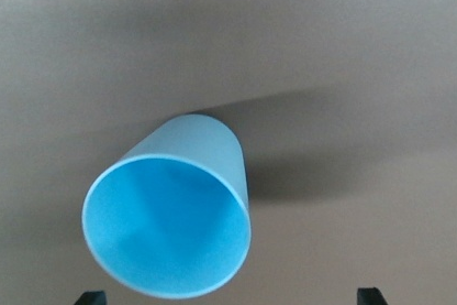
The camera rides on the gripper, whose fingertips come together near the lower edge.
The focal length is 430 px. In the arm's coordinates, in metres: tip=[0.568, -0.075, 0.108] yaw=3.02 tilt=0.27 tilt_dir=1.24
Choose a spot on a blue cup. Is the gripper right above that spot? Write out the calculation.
Blue cup: at (165, 215)
Spot straight below the gripper: (242, 238)
Gap right in the image ≈ -0.049 m
Gap up in the image ≈ -0.015 m, after correcting for the viewing angle (in raw pixels, the point is above the landing spot)
Image right, in the arm's axes = (cos(yaw), sin(yaw)) = (cos(3.02), sin(3.02)) = (-0.993, 0.121)
Image up, in the arm's axes = (-sin(yaw), cos(yaw)) = (-0.121, -0.993)
Move = gap right × image right + gap up × image up = -0.049 × (-0.993, 0.121) + (-0.015) × (-0.121, -0.993) = (0.050, 0.009) m
New position = tip + move = (0.568, -0.075) + (0.050, 0.009) = (0.618, -0.066) m
Length of the move = √(0.050² + 0.009²) = 0.051 m
Lined up (within 0.02 m)? 0.051 ≥ 0.02, so no
